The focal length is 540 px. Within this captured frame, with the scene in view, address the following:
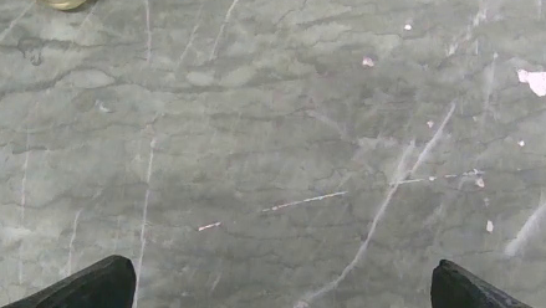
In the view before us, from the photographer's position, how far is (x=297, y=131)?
193mm

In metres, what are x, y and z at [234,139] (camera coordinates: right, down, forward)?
(-0.013, -0.005, 0.193)

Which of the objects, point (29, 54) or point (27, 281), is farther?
point (29, 54)

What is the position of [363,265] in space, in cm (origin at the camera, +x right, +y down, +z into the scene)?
(3.0, 3.7, 17.3)

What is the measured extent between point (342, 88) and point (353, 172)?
0.03 m

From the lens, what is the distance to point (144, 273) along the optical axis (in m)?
0.17

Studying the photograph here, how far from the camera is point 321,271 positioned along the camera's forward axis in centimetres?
17.3

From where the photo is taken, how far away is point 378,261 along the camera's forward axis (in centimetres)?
17.3

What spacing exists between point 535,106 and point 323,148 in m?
0.08

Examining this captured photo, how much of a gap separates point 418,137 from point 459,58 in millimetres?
38

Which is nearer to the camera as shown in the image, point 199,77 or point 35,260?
point 35,260

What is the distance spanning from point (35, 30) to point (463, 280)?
0.591ft

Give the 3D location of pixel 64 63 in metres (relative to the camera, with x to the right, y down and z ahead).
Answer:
(-0.077, -0.033, 0.207)

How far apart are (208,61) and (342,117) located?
5.5 cm

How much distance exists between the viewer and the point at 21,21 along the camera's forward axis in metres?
0.21

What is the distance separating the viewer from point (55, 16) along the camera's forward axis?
0.21 metres

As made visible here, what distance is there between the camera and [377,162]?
0.19 m

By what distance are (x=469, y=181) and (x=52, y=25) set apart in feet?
0.54

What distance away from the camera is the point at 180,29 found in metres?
0.21

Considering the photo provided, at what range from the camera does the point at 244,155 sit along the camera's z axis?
0.19 m
